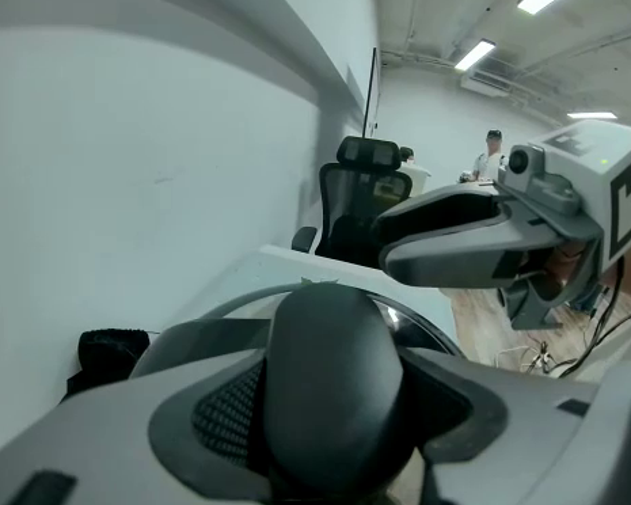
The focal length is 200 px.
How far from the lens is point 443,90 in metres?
3.365

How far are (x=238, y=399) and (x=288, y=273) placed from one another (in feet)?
1.694

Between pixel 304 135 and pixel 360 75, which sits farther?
pixel 360 75

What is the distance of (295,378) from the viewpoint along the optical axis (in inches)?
3.32

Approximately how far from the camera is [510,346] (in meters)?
1.128

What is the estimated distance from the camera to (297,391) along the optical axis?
0.080m

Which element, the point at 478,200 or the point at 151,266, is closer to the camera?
the point at 478,200

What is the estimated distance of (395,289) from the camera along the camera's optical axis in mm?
553

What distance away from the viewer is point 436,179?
158.84 inches

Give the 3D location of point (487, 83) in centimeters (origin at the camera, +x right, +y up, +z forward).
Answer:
(351.0, 355.7, 264.9)

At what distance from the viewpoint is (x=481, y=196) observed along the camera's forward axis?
0.123 meters

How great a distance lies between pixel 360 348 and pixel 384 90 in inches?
213.26

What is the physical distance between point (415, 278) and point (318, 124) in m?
1.389

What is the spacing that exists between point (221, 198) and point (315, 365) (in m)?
0.595

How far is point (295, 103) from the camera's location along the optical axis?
850 millimetres

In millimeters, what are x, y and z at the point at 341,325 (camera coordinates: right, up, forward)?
(13, -38, 103)

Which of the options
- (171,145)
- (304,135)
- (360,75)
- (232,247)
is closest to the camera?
(171,145)

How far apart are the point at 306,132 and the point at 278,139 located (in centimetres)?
33.5

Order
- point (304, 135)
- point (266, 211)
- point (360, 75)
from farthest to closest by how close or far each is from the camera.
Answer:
point (360, 75) > point (304, 135) > point (266, 211)

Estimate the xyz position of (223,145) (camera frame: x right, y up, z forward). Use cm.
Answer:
(-26.4, 29.9, 52.0)

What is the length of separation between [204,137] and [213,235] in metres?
0.269

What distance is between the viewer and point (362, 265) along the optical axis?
121.5 cm

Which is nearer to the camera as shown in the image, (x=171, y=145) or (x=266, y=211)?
(x=171, y=145)
